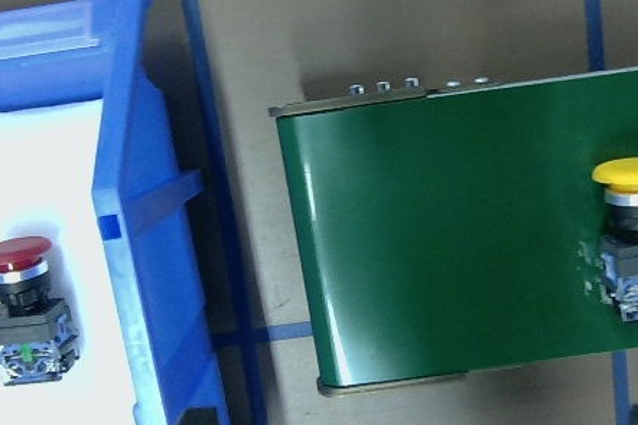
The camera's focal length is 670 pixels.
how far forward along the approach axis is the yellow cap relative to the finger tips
17.9 centimetres
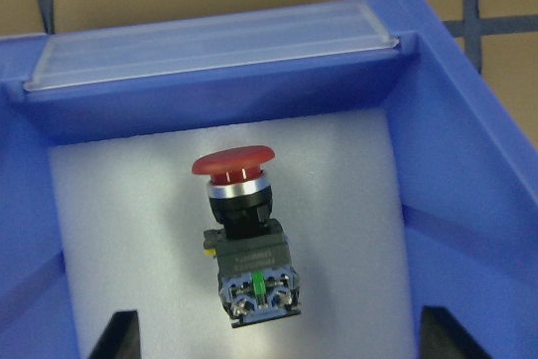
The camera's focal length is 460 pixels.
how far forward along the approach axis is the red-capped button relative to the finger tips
4.8 centimetres
